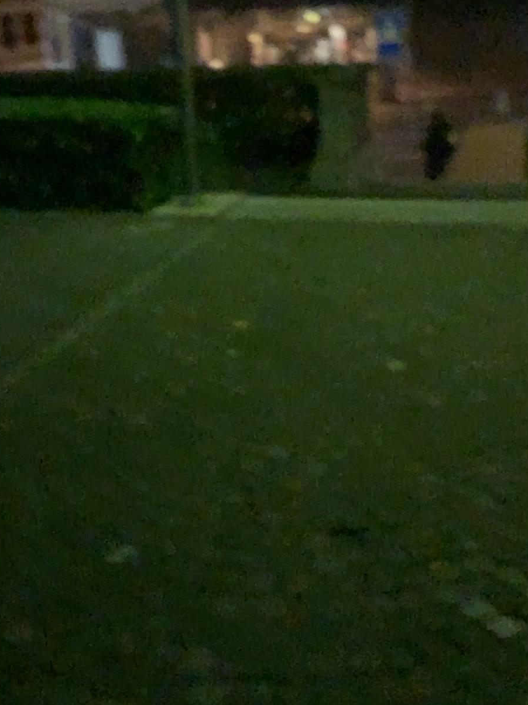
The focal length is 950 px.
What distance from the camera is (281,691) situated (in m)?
2.11

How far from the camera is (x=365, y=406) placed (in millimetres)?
3529

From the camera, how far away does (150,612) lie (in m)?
2.39

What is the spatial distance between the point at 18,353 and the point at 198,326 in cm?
81

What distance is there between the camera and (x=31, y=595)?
2.47 meters

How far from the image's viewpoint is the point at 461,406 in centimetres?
349

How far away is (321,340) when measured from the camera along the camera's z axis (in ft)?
13.7

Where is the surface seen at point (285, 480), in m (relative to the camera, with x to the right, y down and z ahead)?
(0.07, 0.40, 3.01)

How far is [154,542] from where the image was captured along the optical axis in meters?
2.68

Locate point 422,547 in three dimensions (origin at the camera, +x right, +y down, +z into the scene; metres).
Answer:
(0.43, 0.53, 2.62)

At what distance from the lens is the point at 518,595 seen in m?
2.41

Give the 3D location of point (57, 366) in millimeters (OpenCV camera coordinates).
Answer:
(-854, 58, 3964)

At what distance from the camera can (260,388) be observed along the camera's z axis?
3706 mm
